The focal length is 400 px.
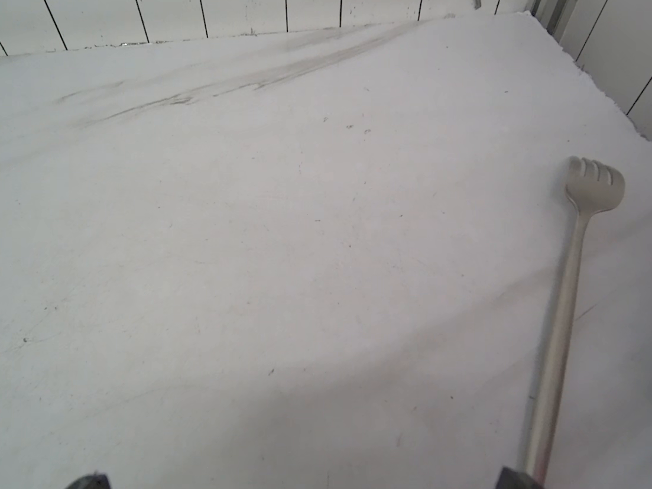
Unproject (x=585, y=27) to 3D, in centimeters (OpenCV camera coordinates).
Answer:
(23.4, -18.2, 38.7)

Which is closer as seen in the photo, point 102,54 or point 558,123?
point 558,123

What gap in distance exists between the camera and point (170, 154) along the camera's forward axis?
268mm

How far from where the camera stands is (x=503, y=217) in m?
0.234

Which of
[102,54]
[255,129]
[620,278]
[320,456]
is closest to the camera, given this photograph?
[320,456]

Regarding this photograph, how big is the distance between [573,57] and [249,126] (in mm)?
317

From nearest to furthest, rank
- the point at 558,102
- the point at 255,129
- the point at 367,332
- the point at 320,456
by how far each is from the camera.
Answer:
the point at 320,456, the point at 367,332, the point at 255,129, the point at 558,102

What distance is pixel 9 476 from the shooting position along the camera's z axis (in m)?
0.142

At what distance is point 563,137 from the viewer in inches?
11.24

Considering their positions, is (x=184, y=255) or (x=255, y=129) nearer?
(x=184, y=255)

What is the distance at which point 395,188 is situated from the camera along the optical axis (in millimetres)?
248

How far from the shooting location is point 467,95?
1.046 feet

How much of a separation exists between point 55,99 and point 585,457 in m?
0.398

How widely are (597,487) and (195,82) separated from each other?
13.62 inches

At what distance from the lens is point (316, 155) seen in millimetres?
268

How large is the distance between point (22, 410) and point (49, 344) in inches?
1.15

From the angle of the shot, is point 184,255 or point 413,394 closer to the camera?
point 413,394

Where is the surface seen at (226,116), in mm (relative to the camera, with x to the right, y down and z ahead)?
(-75, -88, 298)

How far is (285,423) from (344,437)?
24 millimetres

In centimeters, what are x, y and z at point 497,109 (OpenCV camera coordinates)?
(12.5, -9.2, 30.8)

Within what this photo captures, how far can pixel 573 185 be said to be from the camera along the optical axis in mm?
242

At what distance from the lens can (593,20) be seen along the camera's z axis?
379mm

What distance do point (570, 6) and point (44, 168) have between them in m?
0.468
